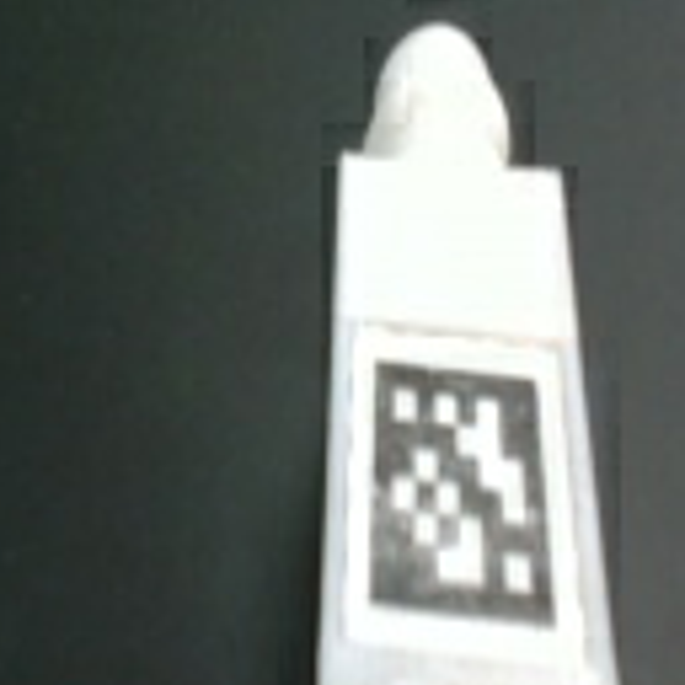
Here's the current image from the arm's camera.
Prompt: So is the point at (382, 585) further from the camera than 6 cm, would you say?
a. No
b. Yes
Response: b

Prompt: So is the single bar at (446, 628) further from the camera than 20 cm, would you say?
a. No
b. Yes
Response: a

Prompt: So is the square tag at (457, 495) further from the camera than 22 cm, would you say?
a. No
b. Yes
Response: a

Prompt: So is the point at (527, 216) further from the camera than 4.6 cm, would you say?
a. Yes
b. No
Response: a

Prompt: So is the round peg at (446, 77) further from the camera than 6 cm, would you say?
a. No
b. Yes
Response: b

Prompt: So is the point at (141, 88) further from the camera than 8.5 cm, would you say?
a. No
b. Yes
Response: b

